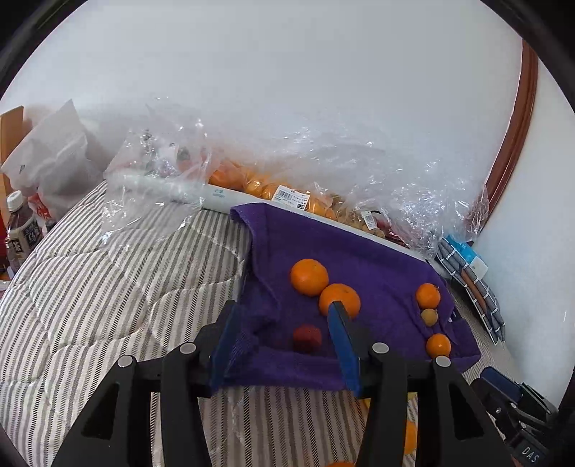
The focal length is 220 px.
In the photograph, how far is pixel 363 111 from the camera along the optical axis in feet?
1.217

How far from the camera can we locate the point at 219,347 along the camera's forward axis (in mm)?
78

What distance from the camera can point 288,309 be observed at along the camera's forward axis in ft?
0.672

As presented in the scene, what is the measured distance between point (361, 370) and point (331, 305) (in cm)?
4.6

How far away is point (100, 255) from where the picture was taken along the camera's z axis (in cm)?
16.8

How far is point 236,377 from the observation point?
0.129 metres

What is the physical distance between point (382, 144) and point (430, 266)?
271 mm

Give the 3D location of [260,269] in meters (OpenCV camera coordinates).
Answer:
(-0.024, 0.022, 0.218)

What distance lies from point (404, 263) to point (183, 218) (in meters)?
0.346

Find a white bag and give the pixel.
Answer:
(54, 158)

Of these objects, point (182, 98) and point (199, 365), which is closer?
point (199, 365)

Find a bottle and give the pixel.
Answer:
(20, 230)

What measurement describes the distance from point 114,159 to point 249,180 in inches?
9.08

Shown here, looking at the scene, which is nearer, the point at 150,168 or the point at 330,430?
the point at 330,430

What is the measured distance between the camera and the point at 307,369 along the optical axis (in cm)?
13.4

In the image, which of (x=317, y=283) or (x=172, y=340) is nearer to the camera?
(x=172, y=340)

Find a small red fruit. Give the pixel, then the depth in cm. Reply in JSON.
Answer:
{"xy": [306, 338], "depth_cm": 16.6}

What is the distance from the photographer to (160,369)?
0.066 m

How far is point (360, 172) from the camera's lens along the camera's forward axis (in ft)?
1.352

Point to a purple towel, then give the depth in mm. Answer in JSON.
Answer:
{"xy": [359, 258], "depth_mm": 318}

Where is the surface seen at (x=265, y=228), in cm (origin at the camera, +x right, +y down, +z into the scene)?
(-2.3, -2.2, 25.9)
